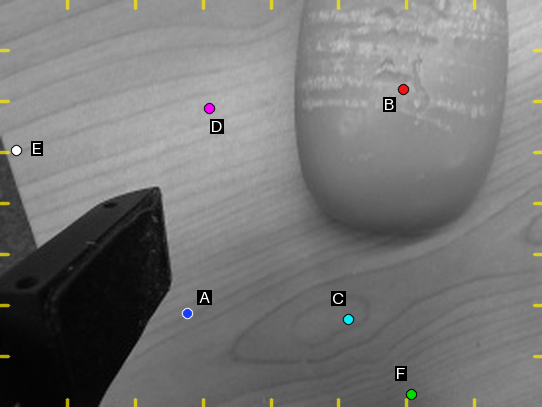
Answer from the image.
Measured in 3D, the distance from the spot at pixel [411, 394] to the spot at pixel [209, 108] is 10.9 cm.
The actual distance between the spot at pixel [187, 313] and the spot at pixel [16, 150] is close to 7.6 cm.
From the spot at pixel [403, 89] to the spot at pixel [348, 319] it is 7.1 cm.
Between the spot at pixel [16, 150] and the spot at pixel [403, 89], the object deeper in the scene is the spot at pixel [16, 150].
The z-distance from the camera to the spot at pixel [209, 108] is 13.8 cm.
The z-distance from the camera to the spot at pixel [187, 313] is 13.8 cm.
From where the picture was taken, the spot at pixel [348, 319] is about 13.1 cm away.
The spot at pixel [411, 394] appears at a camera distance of 12.8 cm.
